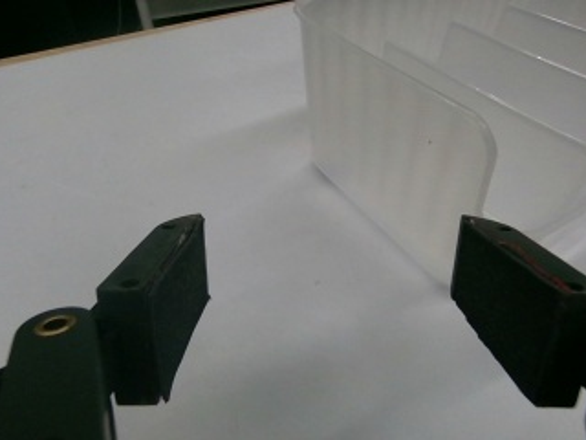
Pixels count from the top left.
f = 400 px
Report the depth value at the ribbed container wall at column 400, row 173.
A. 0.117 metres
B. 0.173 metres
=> B
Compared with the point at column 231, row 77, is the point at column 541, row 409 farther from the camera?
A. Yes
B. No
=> B
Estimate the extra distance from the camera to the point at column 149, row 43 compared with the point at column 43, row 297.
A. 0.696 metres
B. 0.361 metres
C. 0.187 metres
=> C
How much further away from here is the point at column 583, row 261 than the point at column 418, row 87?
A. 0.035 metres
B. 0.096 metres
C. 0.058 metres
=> C
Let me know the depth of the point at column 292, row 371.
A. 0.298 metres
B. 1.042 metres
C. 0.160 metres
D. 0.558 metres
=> C
